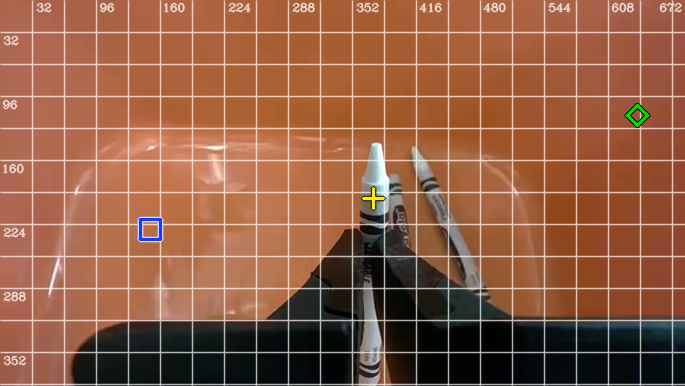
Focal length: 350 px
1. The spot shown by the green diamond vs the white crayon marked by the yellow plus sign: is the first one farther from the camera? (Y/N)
Y.
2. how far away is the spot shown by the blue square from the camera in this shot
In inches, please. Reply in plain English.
6.6 inches or so.
